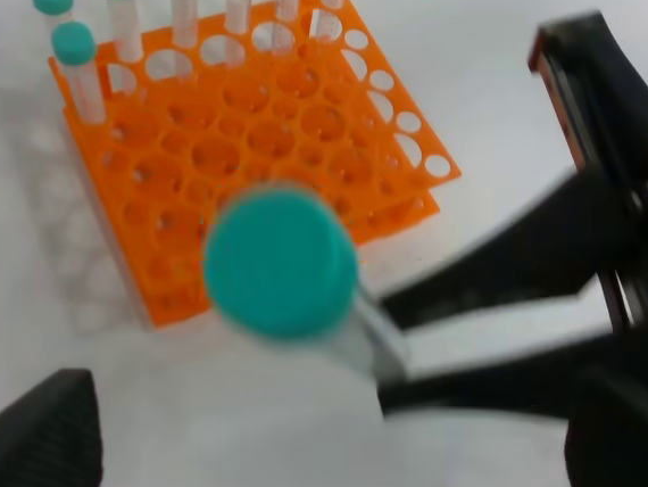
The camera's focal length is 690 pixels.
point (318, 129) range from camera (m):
0.440
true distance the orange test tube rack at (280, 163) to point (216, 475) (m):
0.182
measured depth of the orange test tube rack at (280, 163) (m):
0.418
